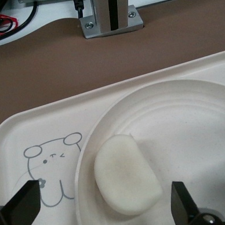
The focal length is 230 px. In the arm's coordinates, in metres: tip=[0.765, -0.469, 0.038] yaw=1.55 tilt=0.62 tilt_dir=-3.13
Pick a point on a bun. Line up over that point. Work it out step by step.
Bun: pixel (126, 174)
Spot straight below the gripper: (105, 194)
Error right in the picture: about 0.016 m
Error up in the picture: about 0.012 m
Picture right, in the arm's axes = (cos(yaw), sin(yaw)) = (cos(1.55), sin(1.55)) = (0.021, 1.000)
Picture up, in the arm's axes = (-sin(yaw), cos(yaw)) = (-1.000, 0.021)
Move = error right * picture right + error up * picture up = 0.016 * (0.021, 1.000) + 0.012 * (-1.000, 0.021) = (-0.012, 0.016) m
Goal = tip + move = (0.765, -0.469) + (-0.012, 0.016) = (0.753, -0.453) m
Distance to move = sqrt((-0.012)^2 + 0.016^2) = 0.02000 m
Lined up before moving (within 0.02 m)? 0.02000 >= 0.02, so no
